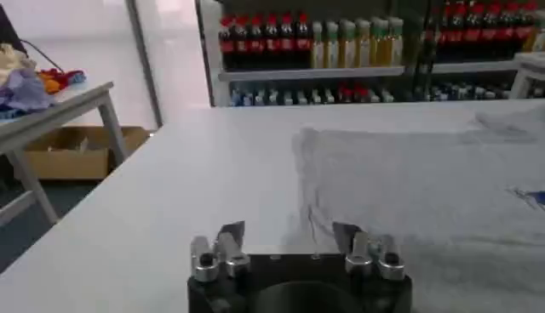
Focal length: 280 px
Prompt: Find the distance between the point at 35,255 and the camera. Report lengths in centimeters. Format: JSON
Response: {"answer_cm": 29.0}

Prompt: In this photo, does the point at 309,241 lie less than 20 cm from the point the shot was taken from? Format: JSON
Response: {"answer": false}

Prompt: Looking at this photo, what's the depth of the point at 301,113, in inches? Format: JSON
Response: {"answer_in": 24.7}

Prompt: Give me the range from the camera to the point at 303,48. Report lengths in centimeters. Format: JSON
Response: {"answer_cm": 131.7}

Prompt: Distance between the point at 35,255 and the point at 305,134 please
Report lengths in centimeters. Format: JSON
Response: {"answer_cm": 41.4}

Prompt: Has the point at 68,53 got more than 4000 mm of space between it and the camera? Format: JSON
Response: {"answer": false}

